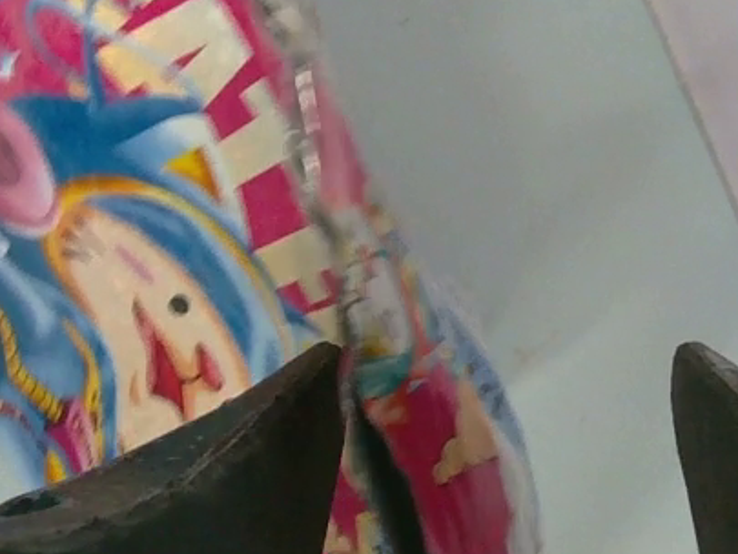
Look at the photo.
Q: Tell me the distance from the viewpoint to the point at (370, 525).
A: 6 inches.
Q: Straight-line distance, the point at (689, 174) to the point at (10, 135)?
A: 21 inches.
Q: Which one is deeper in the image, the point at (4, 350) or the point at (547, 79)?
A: The point at (547, 79).
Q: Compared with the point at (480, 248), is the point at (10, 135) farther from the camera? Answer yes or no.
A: No.
